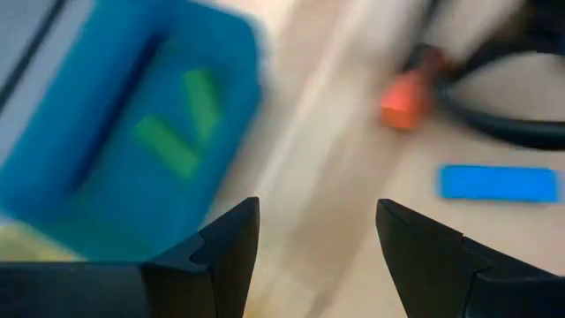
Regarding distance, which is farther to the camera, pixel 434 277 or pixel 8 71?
pixel 8 71

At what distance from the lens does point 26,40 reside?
0.290m

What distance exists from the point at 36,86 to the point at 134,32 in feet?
0.441

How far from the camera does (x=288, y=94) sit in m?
0.246

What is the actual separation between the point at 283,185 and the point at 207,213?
67mm

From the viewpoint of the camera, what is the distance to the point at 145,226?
0.786 ft

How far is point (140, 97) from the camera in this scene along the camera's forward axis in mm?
258

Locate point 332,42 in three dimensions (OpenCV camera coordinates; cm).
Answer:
(4.1, -10.4, 24.9)

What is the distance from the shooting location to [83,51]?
20.5 centimetres

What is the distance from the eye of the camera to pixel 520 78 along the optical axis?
0.226m

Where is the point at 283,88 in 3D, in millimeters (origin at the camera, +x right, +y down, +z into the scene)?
(-1, -63, 247)

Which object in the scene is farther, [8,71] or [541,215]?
[8,71]

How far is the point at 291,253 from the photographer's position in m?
0.226

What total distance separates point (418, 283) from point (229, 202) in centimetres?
18.0

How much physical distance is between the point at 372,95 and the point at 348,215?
101 millimetres

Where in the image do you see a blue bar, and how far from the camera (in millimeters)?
(499, 184), 200 millimeters

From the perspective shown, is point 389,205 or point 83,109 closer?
point 389,205

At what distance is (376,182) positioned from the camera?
227 mm
